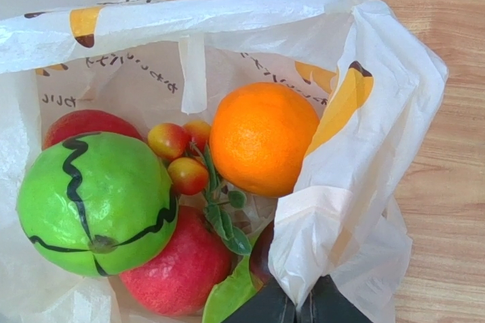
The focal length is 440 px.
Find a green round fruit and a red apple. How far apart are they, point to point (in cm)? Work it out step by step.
Green round fruit: at (95, 203), depth ≈ 21.2 cm
Red apple: at (171, 283), depth ≈ 28.7 cm
Offset in the image plane ≈ 5.2 cm
Depth offset = 28.7 - 21.2 = 7.5 cm
Distance = sqrt(offset in the image plane^2 + depth offset^2) = sqrt(5.2^2 + 7.5^2) = 9.1 cm
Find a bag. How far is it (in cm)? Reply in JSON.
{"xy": [23, 47], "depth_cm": 16.8}
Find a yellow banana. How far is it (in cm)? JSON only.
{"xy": [355, 89], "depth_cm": 13.3}
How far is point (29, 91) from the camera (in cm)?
23.9
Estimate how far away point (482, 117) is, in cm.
32.3
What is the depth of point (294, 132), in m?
0.269
